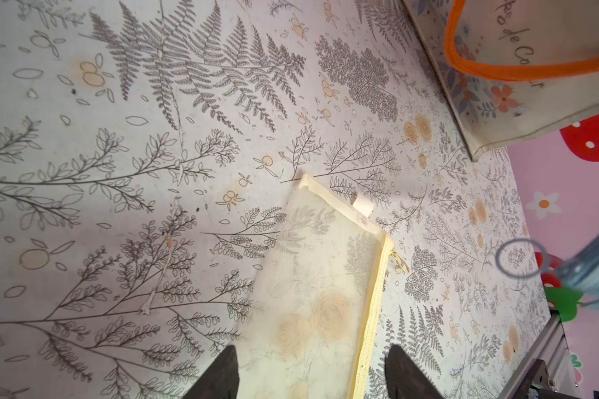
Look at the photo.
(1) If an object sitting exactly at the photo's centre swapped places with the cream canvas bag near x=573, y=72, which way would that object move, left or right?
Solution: right
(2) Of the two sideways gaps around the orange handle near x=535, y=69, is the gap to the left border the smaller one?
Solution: no
